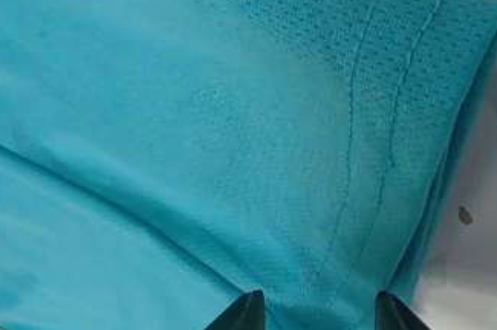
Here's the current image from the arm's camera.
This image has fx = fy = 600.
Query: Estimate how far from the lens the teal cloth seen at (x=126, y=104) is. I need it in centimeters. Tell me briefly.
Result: 15.5 cm from the camera.
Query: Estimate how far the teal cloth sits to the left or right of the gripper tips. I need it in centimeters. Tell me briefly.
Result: 5.0 cm left.
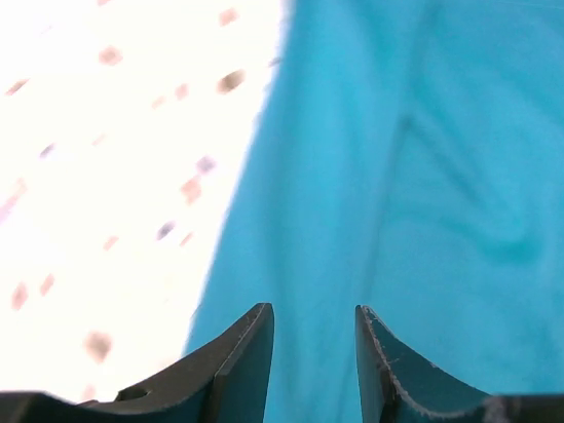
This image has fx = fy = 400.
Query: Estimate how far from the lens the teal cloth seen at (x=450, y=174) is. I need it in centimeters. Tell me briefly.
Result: 29.5 cm from the camera.
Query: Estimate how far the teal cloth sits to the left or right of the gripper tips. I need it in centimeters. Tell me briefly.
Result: 9.4 cm right.
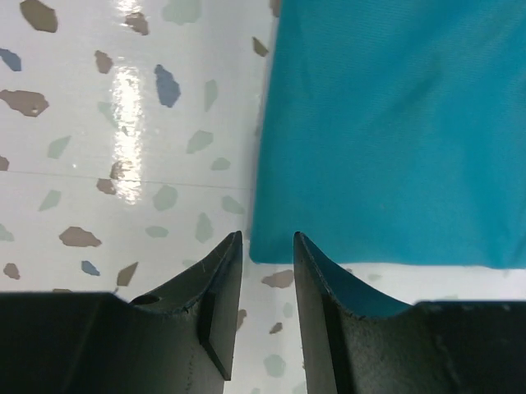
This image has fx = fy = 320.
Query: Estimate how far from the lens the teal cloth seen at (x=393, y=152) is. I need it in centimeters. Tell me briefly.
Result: 17.6 cm from the camera.
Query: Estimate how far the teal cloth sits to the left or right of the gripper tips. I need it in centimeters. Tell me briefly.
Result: 6.9 cm right.
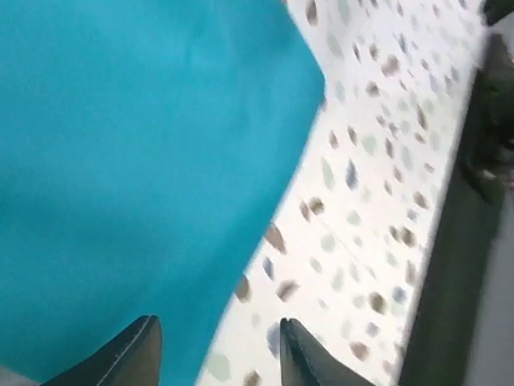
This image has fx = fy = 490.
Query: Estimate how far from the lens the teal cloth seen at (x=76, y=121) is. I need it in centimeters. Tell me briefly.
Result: 19.0 cm from the camera.
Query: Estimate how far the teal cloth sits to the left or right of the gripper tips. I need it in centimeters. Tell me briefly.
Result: 5.8 cm left.
